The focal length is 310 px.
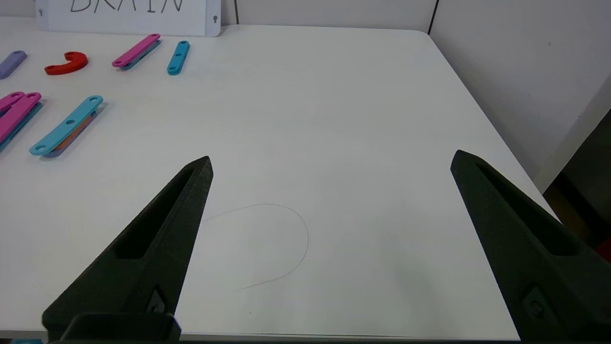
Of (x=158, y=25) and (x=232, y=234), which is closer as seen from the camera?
(x=232, y=234)

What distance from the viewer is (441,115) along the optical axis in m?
0.41

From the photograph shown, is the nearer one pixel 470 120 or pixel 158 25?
pixel 470 120

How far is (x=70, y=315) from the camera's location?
0.07 m

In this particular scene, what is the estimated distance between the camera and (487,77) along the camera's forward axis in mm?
473

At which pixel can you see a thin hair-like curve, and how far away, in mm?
(308, 239), 261 mm

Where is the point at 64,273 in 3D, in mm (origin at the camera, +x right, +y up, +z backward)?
(-183, -77, -236)

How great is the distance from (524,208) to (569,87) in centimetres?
35.0

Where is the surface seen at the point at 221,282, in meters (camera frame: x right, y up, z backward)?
(-0.063, -0.082, -0.232)

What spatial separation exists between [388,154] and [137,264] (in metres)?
0.30

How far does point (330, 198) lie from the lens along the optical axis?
0.30m

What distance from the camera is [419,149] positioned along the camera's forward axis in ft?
1.16

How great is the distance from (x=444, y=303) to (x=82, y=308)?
22.3 cm

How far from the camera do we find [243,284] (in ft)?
0.76

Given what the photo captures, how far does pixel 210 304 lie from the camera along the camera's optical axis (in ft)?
0.72

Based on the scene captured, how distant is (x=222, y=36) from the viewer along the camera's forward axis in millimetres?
591

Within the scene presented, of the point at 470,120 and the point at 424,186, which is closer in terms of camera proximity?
the point at 424,186

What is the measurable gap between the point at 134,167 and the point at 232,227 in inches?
5.38
